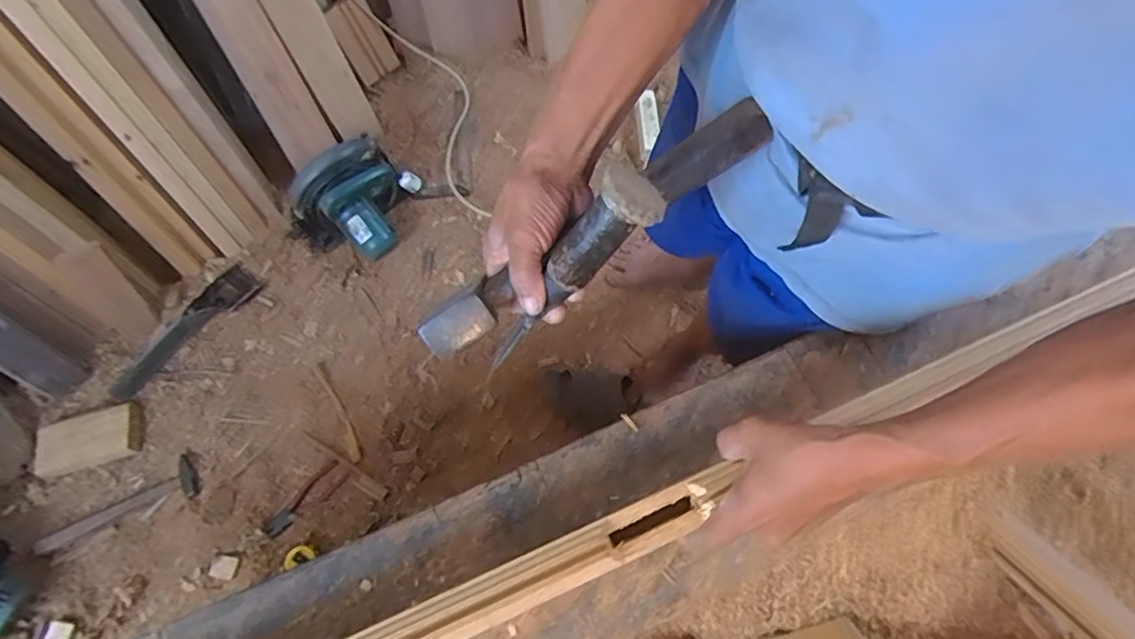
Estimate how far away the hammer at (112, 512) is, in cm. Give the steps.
Edges: (36, 555), (193, 459)
Actual size across the line of sight ≈ 34.7 cm
Size in pixels = sqrt((193 - 36)^2 + (555 - 459)^2) = 184 px
Focal length ≈ 590 px
Depth = focal length * actual size / size in pixels = 590 * 34.7 / 184 = 111.3 cm
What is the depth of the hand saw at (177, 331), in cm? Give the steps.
Edges: (109, 392), (252, 272)
Actual size across the line of sight ≈ 38.8 cm
Size in pixels = sqrt((252 - 109)^2 + (392 - 272)^2) = 187 px
Depth = focal length * actual size / size in pixels = 590 * 38.8 / 187 = 122.4 cm
